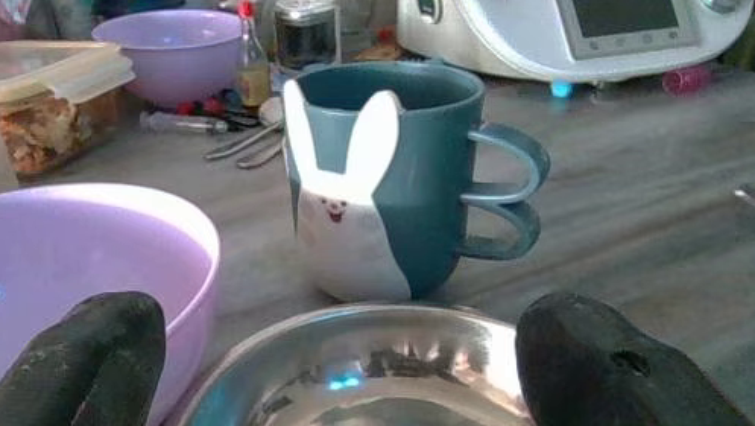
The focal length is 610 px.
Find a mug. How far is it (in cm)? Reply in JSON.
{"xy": [383, 136], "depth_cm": 21.7}
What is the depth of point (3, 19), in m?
0.56
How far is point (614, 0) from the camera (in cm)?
50.8
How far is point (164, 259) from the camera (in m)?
0.23
